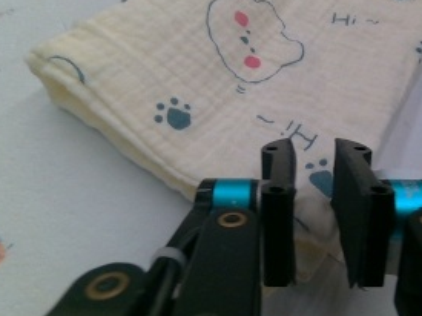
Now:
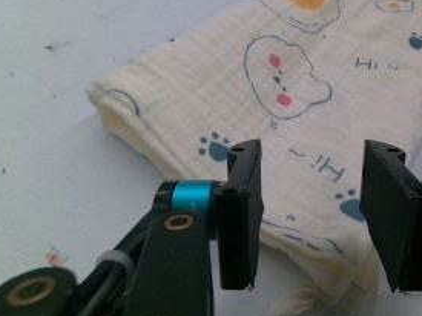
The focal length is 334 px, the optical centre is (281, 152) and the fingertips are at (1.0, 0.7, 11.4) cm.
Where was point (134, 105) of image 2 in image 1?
[77, 72]
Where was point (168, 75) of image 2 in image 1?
[118, 38]
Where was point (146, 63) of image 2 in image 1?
[94, 26]
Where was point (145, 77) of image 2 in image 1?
[91, 41]
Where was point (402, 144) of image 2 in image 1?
[381, 106]
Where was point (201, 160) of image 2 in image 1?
[158, 128]
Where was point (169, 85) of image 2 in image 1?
[119, 48]
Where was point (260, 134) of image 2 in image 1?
[225, 99]
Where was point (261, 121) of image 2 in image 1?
[227, 86]
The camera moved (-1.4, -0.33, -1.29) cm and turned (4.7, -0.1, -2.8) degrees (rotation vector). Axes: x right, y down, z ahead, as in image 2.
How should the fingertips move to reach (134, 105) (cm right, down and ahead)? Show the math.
In image 1: (77, 72)
Lens distortion: small
Without the rotation = (77, 72) rotated by (-4.7, 0.1, 2.8) degrees = (85, 91)
Shift in x = 85 - 134 = -49 px
Pixels from centre = 85 - 281 = -196 px
Depth = (focal length * move right - pixels from centre * move ahead) / shift = (334 * (-1.4) - (-196) * (-1.29)) / (-49) = (-467.6 - 252.84) / (-49) = -720.44 / (-49) = 14.7 cm
Right of the camera = (x - centre x) * depth / focal length = (134 - 281) * 14.7 / 334 = -6.5 cm
Down from the camera = (y - centre y) * depth / focal length = (105 - 152) * 14.7 / 334 = -2.1 cm
Offset = (right, down, depth) - fingertips = (-6.5, -2.1, 14.7) - (1.0, 0.7, 11.4) = (-7.5, -2.8, 3.3) cm
Between the fingers? no
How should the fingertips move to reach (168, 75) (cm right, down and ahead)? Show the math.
In image 1: (118, 38)
Lens distortion: small
Without the rotation = (118, 38) rotated by (-4.7, 0.1, 2.8) degrees = (128, 60)
Shift in x = 128 - 168 = -40 px
Pixels from centre = 128 - 281 = -153 px
Depth = (focal length * move right - pixels from centre * move ahead) / shift = (334 * (-1.4) - (-153) * (-1.29)) / (-40) = (-467.6 - 197.37) / (-40) = -664.97 / (-40) = 16.6 cm
Right of the camera = (x - centre x) * depth / focal length = (168 - 281) * 16.6 / 334 = -5.6 cm
Down from the camera = (y - centre y) * depth / focal length = (75 - 152) * 16.6 / 334 = -3.8 cm
Offset = (right, down, depth) - fingertips = (-5.6, -3.8, 16.6) - (1.0, 0.7, 11.4) = (-6.6, -4.5, 5.2) cm
Between the fingers? no
